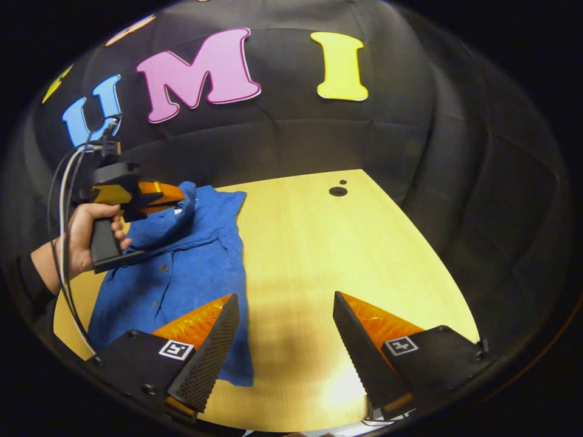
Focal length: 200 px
| the spot at pixel (269, 190) range from camera | 0.590 meters |
| Distance (the spot at pixel (167, 313), the spot at pixel (337, 228)) | 0.390 meters |
| distance from the spot at pixel (269, 190) to the spot at pixel (237, 141) | 0.200 meters |
| lens-to-spot at pixel (141, 245) distance | 0.377 meters |
| deeper of the spot at pixel (255, 276) and the spot at pixel (337, 228) | The spot at pixel (337, 228) |
| the spot at pixel (150, 277) depth from viewpoint | 0.318 meters |
| closest between the spot at pixel (167, 313) and the spot at pixel (237, 141) | The spot at pixel (167, 313) |
